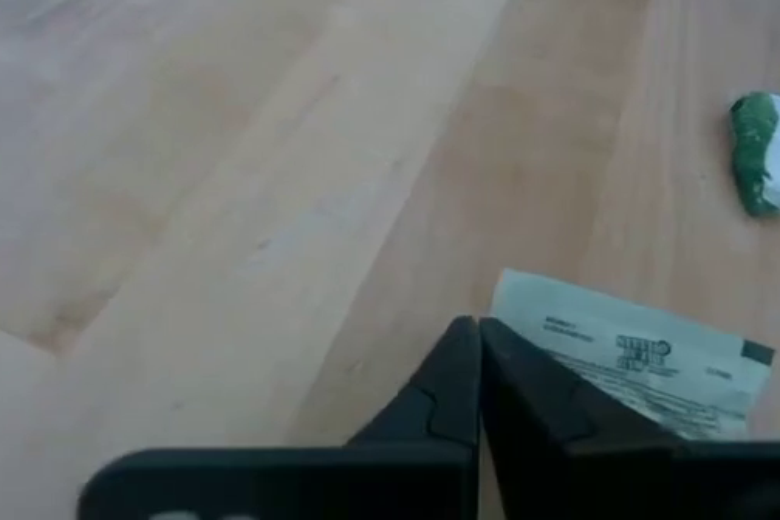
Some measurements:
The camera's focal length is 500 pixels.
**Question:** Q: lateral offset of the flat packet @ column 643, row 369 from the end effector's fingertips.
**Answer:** right by 3.4 cm

